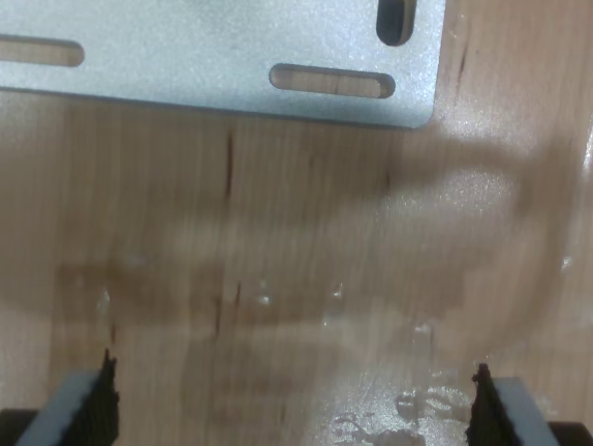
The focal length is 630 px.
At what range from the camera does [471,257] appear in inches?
6.66

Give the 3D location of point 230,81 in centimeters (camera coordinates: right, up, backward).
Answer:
(-1.7, 3.6, -16.0)

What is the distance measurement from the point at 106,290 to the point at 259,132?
0.192 ft

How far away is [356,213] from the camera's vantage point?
16.8cm

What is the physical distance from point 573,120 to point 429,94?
0.128 ft

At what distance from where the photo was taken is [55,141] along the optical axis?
0.537 feet

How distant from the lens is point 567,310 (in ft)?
0.560

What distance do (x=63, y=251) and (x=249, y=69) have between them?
0.068 m

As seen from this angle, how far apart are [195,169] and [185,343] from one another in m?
0.047

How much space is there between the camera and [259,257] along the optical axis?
16.9 cm

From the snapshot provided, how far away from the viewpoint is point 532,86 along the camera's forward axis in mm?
164

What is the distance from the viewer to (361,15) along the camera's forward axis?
0.158 meters

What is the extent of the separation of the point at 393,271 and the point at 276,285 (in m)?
0.032

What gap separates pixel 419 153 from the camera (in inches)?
6.52

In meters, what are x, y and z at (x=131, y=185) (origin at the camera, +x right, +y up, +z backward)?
(-0.043, 0.010, -0.166)

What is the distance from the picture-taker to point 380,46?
6.27 inches

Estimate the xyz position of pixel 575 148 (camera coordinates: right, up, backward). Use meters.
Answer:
(0.073, 0.019, -0.166)

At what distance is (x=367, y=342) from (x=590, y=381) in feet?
0.203
